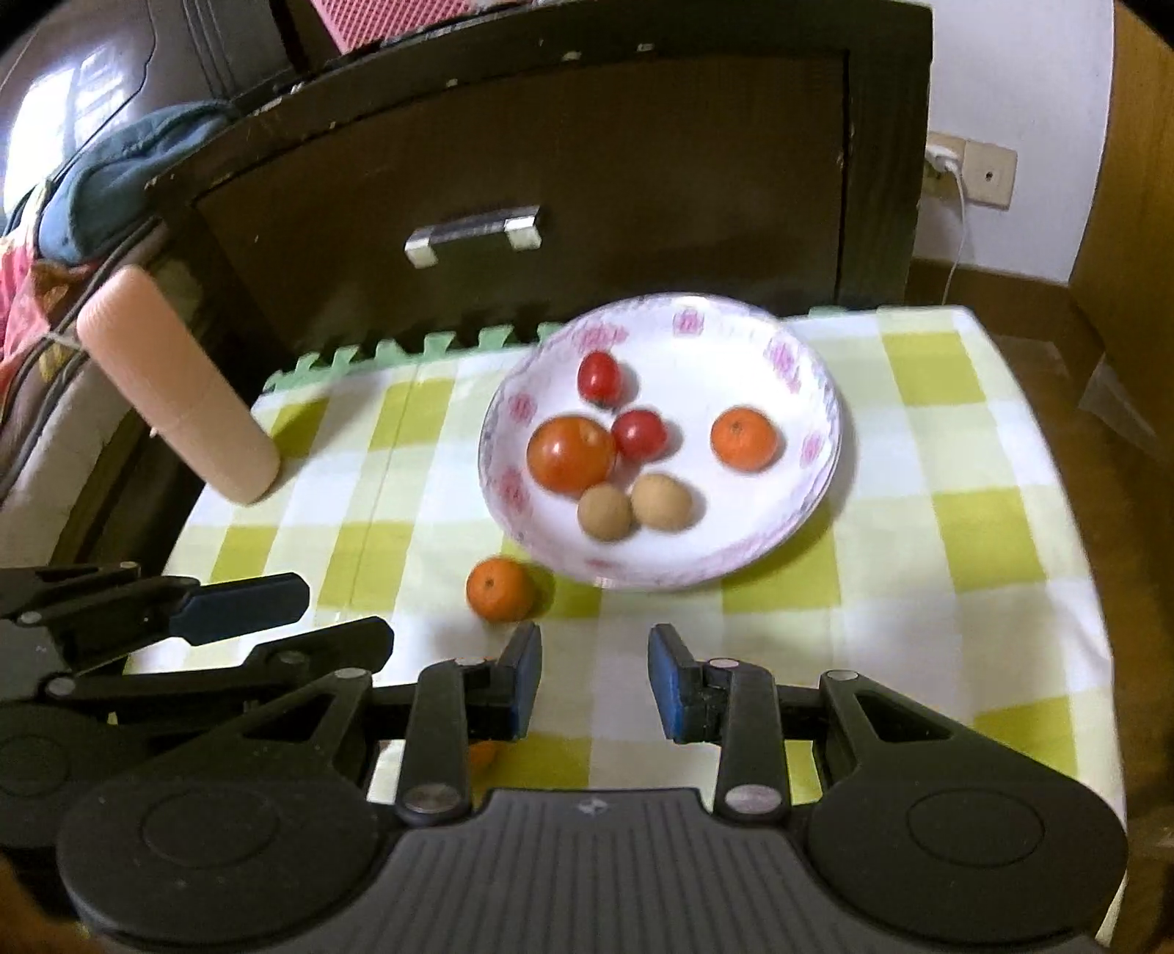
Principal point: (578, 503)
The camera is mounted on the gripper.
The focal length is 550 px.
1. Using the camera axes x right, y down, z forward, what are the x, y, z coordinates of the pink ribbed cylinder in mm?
(-252, -77, 258)
